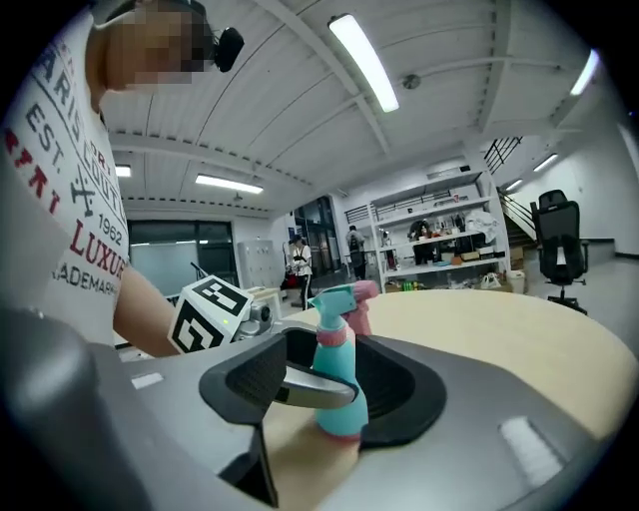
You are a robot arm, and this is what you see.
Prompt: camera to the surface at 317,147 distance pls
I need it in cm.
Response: About 215.1 centimeters

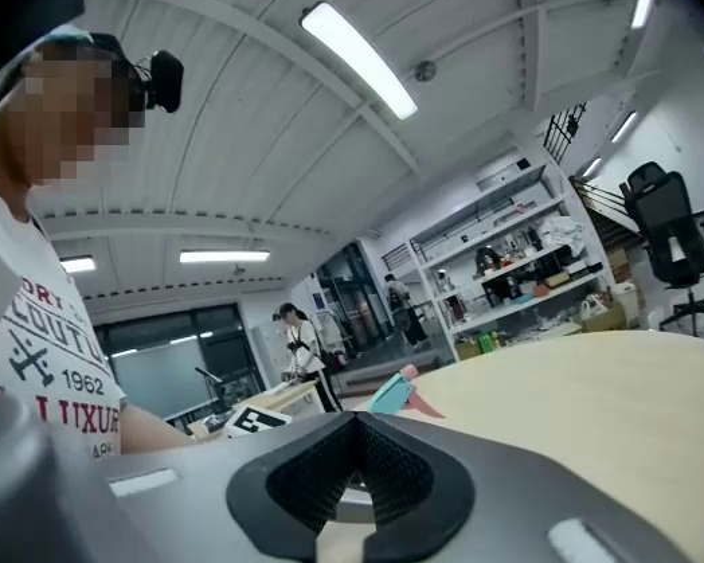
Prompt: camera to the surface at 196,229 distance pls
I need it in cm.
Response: About 196.4 centimeters

